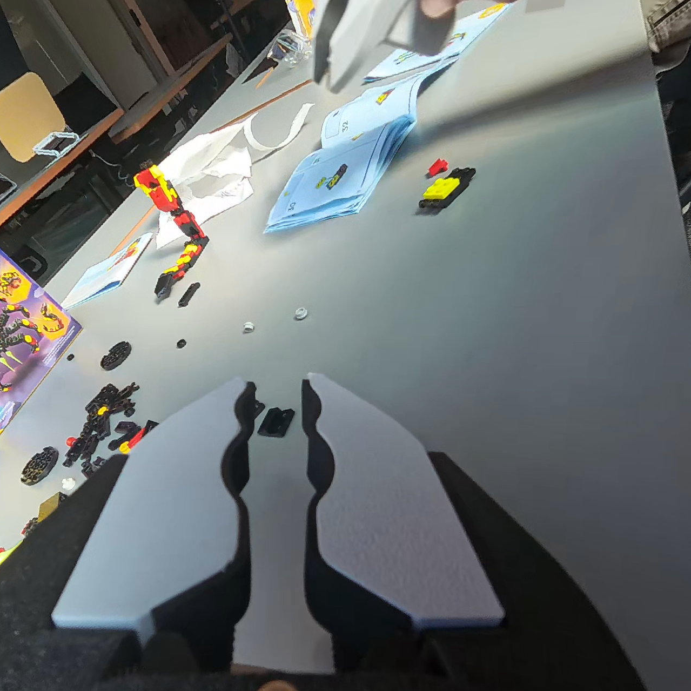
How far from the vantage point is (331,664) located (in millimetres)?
131

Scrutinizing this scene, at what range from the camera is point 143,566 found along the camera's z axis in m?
0.06

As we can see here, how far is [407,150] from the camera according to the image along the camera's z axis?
0.41 metres

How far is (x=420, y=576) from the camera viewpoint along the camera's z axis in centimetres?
6.6

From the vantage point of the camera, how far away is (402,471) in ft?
0.29

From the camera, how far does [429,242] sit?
290 mm

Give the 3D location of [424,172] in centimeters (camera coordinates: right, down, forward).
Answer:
(5.4, -12.4, 36.1)

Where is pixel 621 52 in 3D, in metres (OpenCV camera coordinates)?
(0.180, -0.192, 0.361)

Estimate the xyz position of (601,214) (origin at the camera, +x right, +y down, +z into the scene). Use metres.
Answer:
(0.120, -0.060, 0.246)

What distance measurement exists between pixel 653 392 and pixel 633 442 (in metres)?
0.02

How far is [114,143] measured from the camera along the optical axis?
216.5 centimetres

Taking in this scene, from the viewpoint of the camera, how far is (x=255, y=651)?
0.14m

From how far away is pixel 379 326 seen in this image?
250mm
